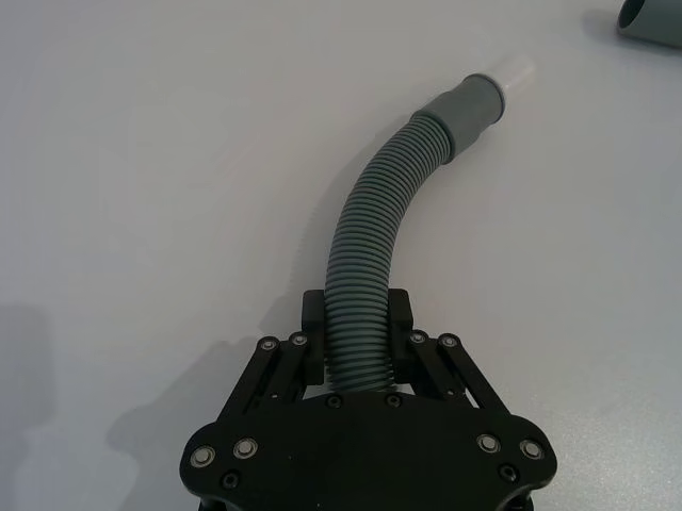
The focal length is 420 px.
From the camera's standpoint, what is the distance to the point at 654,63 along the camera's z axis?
23.7 cm

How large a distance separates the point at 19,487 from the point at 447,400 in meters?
0.144

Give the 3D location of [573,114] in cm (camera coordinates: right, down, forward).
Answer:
(12.2, -7.4, 21.6)

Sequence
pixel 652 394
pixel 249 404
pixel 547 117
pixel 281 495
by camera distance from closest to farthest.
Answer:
pixel 281 495 → pixel 249 404 → pixel 652 394 → pixel 547 117

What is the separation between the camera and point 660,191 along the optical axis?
0.670ft

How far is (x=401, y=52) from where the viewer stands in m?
0.225

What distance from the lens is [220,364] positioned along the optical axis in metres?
0.163

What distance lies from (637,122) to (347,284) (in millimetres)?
184

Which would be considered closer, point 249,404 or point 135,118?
point 249,404

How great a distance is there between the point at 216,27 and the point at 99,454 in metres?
0.202

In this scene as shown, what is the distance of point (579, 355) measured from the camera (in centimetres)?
17.1

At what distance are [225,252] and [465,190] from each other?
11.1 centimetres

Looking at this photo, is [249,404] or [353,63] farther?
[353,63]

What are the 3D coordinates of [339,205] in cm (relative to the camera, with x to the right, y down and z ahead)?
(0.0, -2.4, 19.2)

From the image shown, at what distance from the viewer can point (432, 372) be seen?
5.38 inches

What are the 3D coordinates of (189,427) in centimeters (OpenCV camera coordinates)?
(-5.6, 6.3, 15.3)

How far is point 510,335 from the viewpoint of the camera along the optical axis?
0.170 metres

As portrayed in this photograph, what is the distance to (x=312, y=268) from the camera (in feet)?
0.594

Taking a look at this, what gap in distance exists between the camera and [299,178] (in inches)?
7.66

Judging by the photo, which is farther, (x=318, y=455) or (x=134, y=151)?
(x=134, y=151)

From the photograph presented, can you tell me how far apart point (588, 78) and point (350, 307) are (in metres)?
0.189

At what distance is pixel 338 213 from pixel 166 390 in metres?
0.101

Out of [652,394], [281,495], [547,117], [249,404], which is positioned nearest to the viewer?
[281,495]
